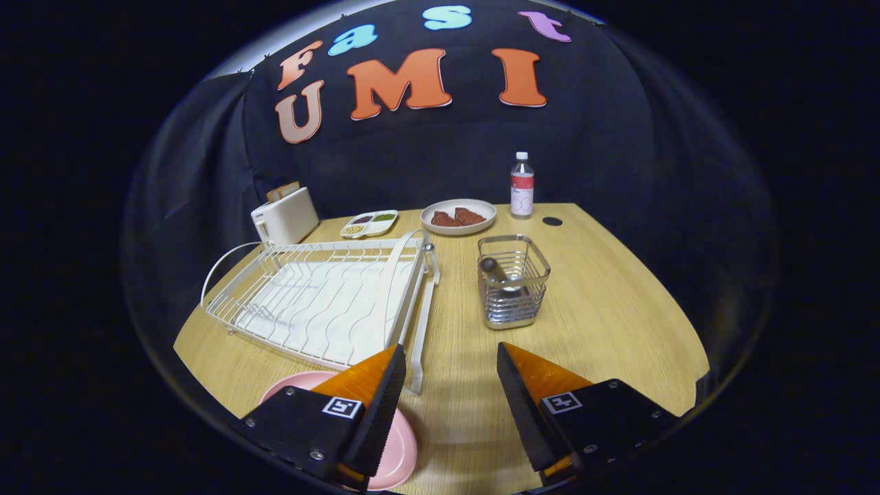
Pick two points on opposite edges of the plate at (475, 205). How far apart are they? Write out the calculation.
Physical span ≈ 19.1 cm
Opposite edges: (421, 217), (495, 217)
Span in pixels = 495 - 421 = 74 px
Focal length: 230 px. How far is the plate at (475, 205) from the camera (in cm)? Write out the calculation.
Depth = focal length * physical span / span in pixels = 230 * 19.1 / 74 = 59.4 cm
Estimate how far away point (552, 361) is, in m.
0.208
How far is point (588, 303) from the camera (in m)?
0.278
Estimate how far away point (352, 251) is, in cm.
46.7
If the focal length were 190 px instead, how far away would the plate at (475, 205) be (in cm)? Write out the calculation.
Depth = focal length * physical span / span in pixels = 190 * 19.1 / 74 = 49.0 cm
